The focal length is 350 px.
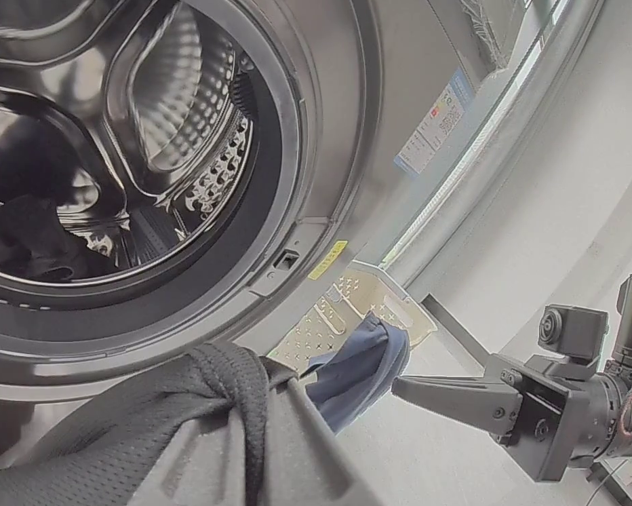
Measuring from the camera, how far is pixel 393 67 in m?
0.252

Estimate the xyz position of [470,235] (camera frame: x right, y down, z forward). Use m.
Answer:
(1.029, -0.088, 2.322)

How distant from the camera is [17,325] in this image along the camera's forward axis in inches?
9.25

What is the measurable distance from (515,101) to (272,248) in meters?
2.163

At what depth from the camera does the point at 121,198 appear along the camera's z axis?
1.692 ft

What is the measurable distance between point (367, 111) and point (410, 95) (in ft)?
0.157

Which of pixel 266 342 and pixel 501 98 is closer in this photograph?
pixel 266 342

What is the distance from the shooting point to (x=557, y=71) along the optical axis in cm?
186.1

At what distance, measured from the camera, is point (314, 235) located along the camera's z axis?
0.347 metres

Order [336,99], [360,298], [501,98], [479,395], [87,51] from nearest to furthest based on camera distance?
1. [479,395]
2. [336,99]
3. [87,51]
4. [360,298]
5. [501,98]

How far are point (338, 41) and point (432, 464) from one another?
1260 millimetres

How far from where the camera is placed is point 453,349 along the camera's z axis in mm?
2248

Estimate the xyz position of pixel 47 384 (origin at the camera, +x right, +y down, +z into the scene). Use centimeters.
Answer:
(-24.9, 14.1, 27.5)

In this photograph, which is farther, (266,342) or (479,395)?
(266,342)

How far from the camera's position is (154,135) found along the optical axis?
18.73 inches

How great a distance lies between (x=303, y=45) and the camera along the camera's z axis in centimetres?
20.3

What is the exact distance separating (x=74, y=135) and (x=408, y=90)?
43.5 centimetres

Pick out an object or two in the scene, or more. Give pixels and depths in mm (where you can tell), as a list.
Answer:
- drum (70, 137): 396 mm
- grey garment (126, 462)
